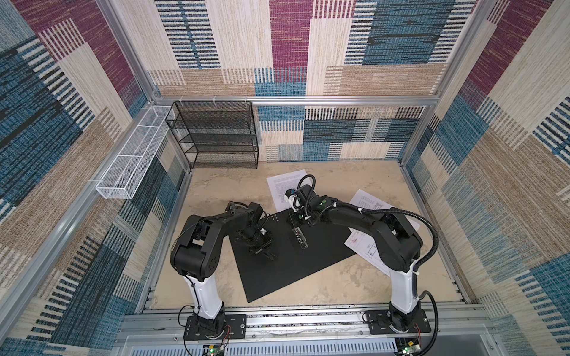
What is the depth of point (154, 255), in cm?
95.0
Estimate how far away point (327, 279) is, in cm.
85.1
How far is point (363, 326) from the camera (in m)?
0.753
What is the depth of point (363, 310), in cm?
80.8
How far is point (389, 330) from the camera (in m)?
0.737
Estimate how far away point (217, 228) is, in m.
0.521
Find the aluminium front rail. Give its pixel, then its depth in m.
(263, 325), 0.761 m
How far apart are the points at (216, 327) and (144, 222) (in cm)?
50.6
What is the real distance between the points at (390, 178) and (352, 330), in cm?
73.4
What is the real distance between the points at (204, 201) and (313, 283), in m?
0.624
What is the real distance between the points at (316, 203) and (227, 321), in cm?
49.3
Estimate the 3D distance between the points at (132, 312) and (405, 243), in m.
0.945
